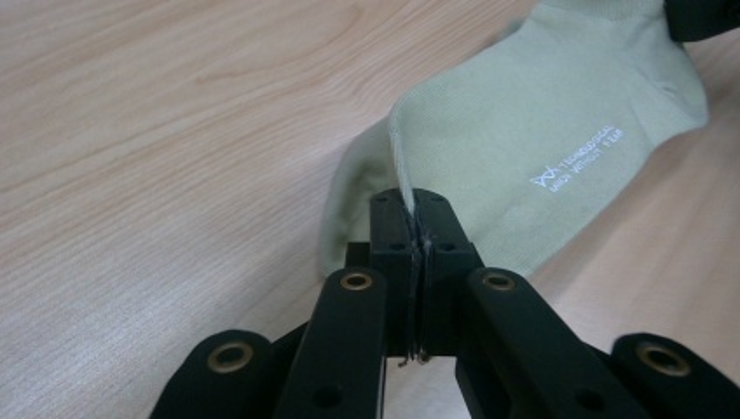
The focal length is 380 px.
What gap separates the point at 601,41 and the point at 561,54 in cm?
2.4

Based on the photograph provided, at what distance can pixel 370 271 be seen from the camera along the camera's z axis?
0.247 ft

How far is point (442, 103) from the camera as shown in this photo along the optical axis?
0.15 metres

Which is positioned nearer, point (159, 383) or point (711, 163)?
point (159, 383)

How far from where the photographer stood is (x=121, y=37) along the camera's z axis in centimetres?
18.0

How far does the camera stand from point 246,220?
0.485 feet

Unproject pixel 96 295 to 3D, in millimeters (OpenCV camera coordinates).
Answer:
(-93, 29, 128)

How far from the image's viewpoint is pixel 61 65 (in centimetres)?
16.8

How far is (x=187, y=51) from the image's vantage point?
7.17 inches

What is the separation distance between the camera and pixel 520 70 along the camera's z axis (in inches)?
6.68

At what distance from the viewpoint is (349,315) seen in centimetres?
6.4

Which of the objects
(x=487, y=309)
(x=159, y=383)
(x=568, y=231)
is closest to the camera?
(x=487, y=309)

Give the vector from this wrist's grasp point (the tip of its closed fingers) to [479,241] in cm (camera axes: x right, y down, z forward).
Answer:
(2.8, 0.4, 1.7)

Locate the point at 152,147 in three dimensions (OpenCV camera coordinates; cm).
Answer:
(-9.0, -2.6, 15.6)

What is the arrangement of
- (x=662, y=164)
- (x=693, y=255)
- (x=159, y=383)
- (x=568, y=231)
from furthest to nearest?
(x=662, y=164) → (x=693, y=255) → (x=568, y=231) → (x=159, y=383)

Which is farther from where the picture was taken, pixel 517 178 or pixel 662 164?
pixel 662 164

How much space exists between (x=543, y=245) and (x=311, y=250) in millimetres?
86

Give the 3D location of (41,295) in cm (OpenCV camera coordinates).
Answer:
(-11.0, 2.9, 12.6)

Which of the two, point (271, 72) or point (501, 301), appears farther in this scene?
point (271, 72)

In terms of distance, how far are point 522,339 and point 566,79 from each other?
15.4 centimetres

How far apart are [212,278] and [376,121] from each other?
0.10 m

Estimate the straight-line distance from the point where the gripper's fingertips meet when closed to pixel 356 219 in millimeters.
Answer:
37

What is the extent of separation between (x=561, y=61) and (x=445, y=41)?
6.4 centimetres

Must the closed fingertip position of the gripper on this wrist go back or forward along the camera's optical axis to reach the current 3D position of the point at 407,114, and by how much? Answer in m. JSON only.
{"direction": "forward", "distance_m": 0.027}

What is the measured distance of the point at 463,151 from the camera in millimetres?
146

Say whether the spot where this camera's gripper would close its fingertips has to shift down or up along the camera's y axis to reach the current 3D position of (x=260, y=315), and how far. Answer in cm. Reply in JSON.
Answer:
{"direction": "down", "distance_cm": 3.0}

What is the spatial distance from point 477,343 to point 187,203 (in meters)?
0.12
